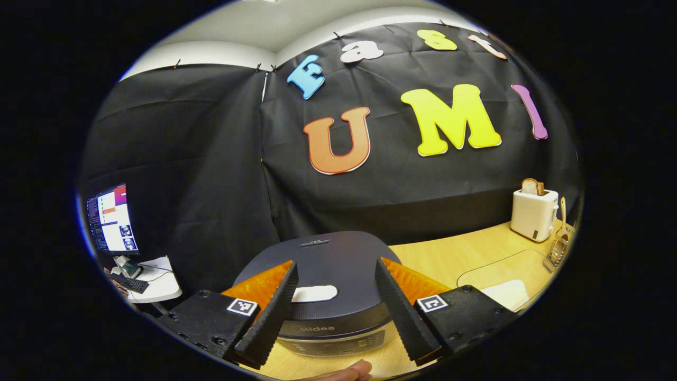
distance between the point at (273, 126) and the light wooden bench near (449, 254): 987 millimetres
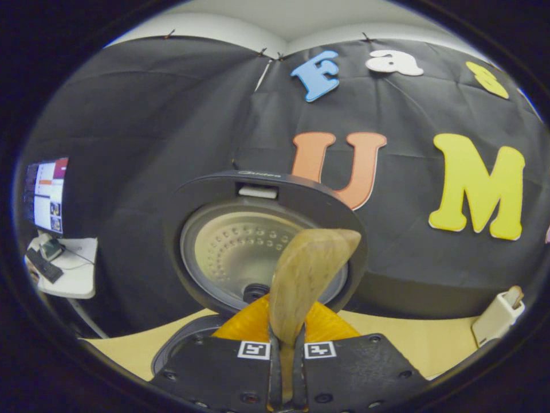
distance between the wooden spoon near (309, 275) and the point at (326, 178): 550 millimetres
